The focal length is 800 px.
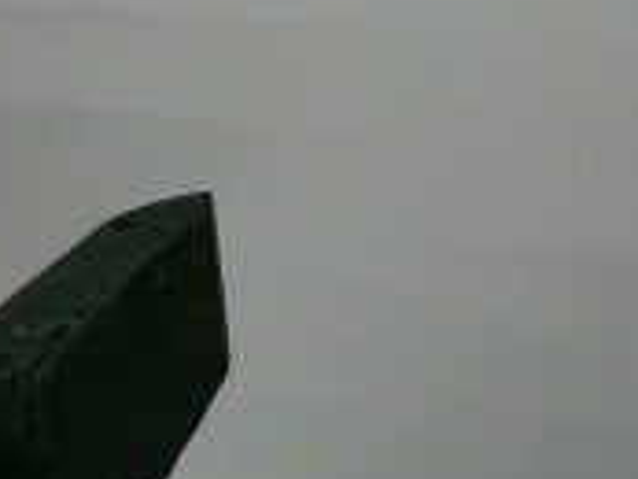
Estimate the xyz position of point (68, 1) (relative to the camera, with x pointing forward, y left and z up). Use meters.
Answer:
(0.395, 0.112, 0.111)

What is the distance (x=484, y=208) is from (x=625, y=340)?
0.206ft

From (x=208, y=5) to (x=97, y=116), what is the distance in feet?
0.26

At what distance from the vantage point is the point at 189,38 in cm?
34.8

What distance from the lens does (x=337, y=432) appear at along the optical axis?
20.2 cm

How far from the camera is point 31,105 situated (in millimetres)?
337

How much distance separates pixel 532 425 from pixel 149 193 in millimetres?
153

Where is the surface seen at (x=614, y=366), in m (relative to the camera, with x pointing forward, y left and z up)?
(0.193, -0.074, -0.032)

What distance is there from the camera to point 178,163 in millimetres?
290

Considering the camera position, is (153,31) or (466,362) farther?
(153,31)

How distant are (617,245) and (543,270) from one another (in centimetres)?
2.3

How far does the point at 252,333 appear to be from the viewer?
9.06 inches

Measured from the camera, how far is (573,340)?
0.661 feet

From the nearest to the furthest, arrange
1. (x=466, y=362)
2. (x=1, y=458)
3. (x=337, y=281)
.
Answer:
(x=1, y=458) → (x=466, y=362) → (x=337, y=281)

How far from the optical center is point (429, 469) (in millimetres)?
189

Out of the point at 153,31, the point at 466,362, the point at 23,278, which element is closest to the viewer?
the point at 466,362

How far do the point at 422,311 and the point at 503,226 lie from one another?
0.04m

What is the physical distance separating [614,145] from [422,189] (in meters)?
0.06

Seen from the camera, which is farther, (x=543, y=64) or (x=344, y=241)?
(x=543, y=64)

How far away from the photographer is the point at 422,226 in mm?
242

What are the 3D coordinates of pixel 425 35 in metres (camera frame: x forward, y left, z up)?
(0.312, -0.042, 0.081)

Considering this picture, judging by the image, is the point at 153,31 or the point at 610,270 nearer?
the point at 610,270

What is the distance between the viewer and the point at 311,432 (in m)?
0.20
